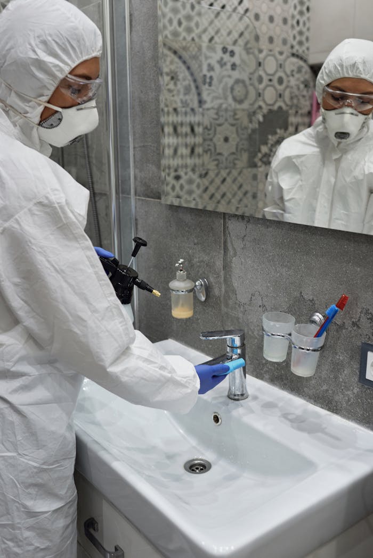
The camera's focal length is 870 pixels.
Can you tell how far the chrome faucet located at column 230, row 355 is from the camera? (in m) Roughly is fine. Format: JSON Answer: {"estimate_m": 2.04}
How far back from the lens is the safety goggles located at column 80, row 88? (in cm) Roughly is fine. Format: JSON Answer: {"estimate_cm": 182}
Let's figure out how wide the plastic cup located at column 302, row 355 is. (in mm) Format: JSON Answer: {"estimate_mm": 60}
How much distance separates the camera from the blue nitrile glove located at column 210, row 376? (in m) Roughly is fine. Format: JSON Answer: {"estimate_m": 1.91}
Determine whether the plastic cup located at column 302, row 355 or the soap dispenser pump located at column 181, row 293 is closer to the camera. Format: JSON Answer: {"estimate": "plastic cup"}
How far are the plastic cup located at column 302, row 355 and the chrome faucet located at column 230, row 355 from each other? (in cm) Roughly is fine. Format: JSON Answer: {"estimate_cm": 21}
